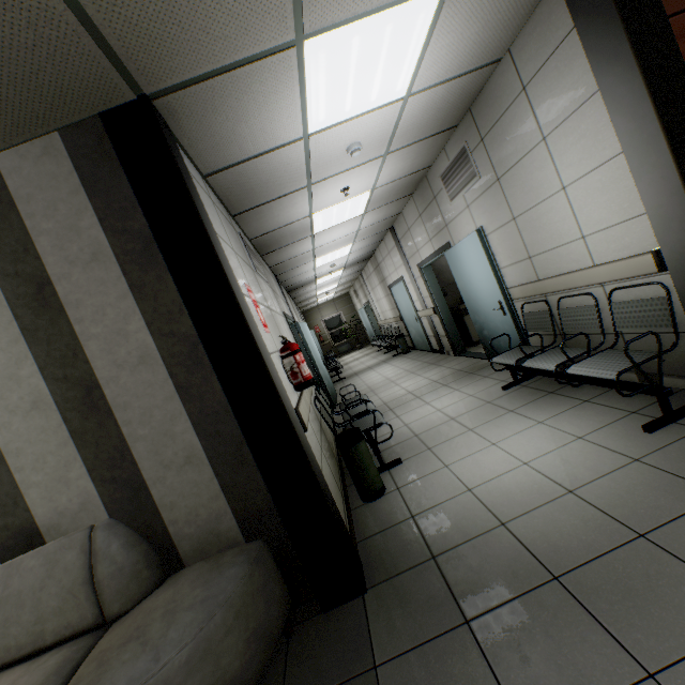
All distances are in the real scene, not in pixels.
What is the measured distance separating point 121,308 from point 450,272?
7.43m

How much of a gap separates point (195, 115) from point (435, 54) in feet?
6.36

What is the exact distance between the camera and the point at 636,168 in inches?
97.5

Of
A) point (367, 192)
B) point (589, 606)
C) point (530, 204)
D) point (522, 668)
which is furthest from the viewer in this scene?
point (367, 192)

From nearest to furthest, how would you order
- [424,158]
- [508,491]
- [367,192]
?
[508,491] → [424,158] → [367,192]

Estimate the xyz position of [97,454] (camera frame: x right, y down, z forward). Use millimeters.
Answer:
(-1467, 671, 2055)

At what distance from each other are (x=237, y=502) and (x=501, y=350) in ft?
14.5

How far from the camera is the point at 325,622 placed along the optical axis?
6.76 feet

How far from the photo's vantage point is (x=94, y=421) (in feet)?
6.72

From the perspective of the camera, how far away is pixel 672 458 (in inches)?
85.3

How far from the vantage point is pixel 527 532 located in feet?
6.83

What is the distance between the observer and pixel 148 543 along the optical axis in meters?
2.08

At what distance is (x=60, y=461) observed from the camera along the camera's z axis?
2041 mm

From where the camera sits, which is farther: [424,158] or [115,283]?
[424,158]

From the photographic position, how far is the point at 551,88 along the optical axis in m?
2.87

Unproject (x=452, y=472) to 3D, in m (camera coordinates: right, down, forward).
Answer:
(0.98, 1.17, 3.07)

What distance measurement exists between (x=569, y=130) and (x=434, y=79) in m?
1.24

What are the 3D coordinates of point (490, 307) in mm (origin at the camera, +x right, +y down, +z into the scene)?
(2135, -501, 4934)

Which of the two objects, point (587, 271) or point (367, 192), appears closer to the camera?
point (587, 271)

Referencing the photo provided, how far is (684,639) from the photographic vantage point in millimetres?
1292

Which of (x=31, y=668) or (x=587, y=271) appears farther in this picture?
(x=587, y=271)

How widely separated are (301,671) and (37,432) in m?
2.01

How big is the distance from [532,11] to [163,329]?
3.69 m
